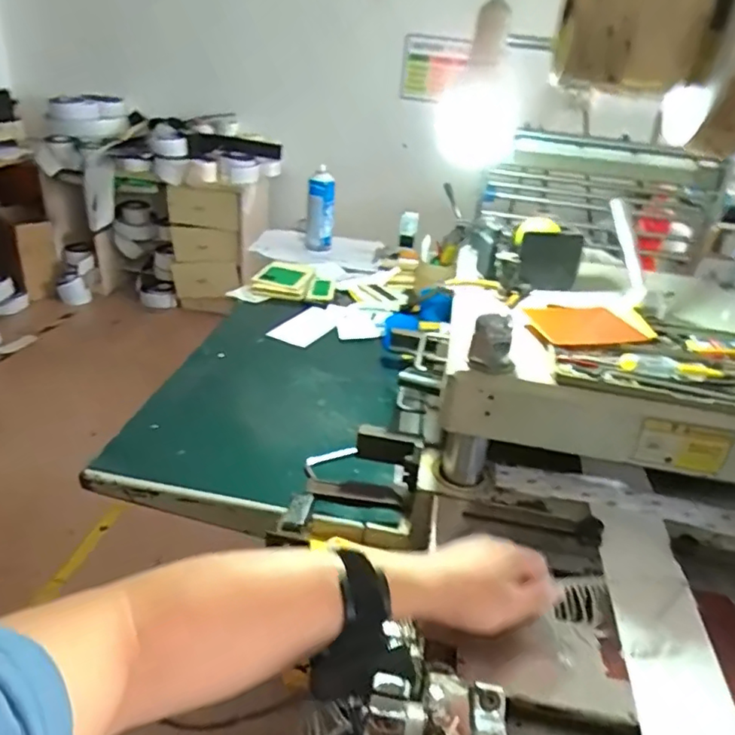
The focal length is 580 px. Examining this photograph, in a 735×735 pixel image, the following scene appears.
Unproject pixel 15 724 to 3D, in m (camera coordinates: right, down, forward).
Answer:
(-0.148, 0.150, 0.244)

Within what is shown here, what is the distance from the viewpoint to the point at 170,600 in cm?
36.4

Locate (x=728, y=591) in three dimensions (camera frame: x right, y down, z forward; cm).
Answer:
(35.0, 21.7, 56.1)

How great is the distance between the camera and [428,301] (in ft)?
3.793

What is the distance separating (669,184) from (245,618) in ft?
3.676

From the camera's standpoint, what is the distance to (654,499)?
64.3 centimetres

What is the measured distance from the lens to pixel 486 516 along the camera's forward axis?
2.047 feet

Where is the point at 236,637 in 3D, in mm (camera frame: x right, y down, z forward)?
(-85, 176, 377)

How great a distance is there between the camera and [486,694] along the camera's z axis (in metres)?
0.380

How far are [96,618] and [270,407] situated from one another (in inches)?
21.90

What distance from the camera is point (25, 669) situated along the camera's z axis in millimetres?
263

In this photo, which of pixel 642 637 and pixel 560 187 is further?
pixel 560 187

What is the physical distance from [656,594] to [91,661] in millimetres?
458

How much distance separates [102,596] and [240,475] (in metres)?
0.411

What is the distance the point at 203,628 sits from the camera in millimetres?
369

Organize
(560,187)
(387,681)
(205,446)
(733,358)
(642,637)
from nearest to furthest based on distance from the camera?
(387,681) → (642,637) → (733,358) → (205,446) → (560,187)

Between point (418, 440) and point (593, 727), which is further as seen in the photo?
point (418, 440)

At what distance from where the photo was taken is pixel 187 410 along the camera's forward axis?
0.852 meters

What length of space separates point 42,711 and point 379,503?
0.478 m

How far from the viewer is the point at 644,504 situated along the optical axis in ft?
2.090

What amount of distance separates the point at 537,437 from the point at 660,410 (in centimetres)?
11.7

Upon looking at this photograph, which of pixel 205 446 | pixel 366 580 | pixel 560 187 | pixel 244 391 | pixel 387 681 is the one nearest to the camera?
pixel 387 681

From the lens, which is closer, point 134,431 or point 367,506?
point 367,506
